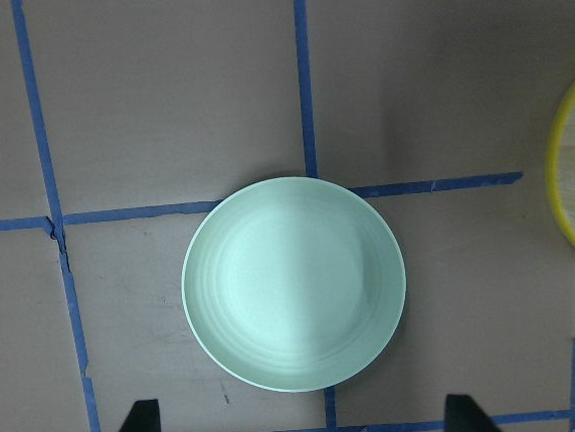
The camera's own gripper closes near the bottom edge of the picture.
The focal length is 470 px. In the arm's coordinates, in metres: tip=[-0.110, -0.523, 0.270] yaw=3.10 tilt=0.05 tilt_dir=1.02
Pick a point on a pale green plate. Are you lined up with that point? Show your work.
Pale green plate: at (295, 274)
Going straight down, the gripper lands at: (285, 258)
Offset right in the image ≈ 0.009 m
Offset up in the image ≈ -0.016 m
Image right, in the arm's axes = (cos(yaw), sin(yaw)) = (cos(3.10), sin(3.10)) = (-0.999, 0.042)
Image up, in the arm's axes = (-sin(yaw), cos(yaw)) = (-0.042, -0.999)
Move = offset right × image right + offset up × image up = 0.009 × (-0.999, 0.042) + (-0.016) × (-0.042, -0.999) = (-0.008, 0.016) m
Goal = tip + move = (-0.110, -0.523) + (-0.008, 0.016) = (-0.118, -0.507) m
Length of the move = √((-0.008)² + 0.016²) = 0.018 m
Lined up (within 0.02 m)? 0.018 < 0.02, so yes
